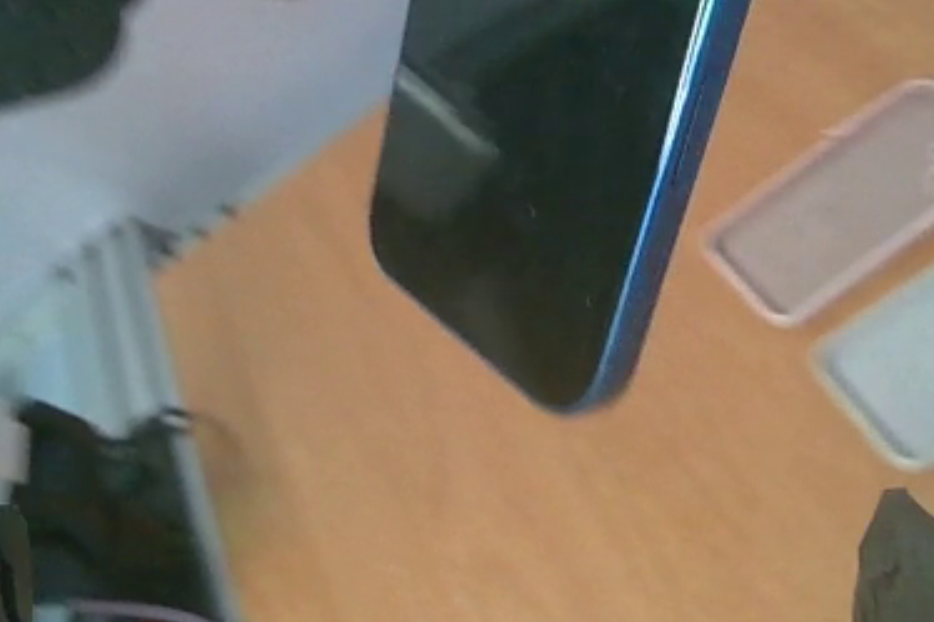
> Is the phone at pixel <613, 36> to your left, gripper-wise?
no
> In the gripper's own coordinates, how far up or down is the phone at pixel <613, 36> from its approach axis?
up 35 millimeters
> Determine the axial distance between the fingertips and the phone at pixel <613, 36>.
71 millimeters
